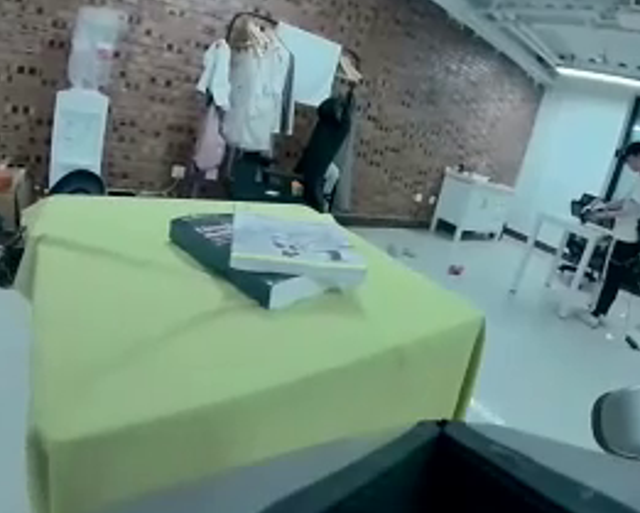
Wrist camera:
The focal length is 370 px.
Operator: What is the Euclidean distance between the spot at pixel (172,111) and the spot at pixel (383,241) (m)?
Robot: 2.1 m
Operator: What is the Euclidean distance between the spot at pixel (165,3) and the spot at pixel (185,150) (m)?
Robot: 1.1 m
Operator: What is the Euclidean distance between the spot at pixel (616,67) and the spot at pixel (383,200) (m)?
Robot: 3.8 m
Operator: How much farther from the camera is the spot at pixel (383,241) than the spot at pixel (172,111) (m)?
Robot: 0.9 m
Operator: Please report the distance between the lens and the spot at pixel (616,67). (in m)
Robot: 3.6 m
Operator: Depth check: which is nearer the camera, the spot at pixel (383,200) or the spot at pixel (165,3)?
Robot: The spot at pixel (165,3)
Operator: Say the depth of the spot at pixel (579,153). (in m)
Robot: 4.3 m
Operator: Would the spot at pixel (185,150) be more than 6 m from the camera in this shot? Write 1 for yes and 0 for no.
Robot: 0
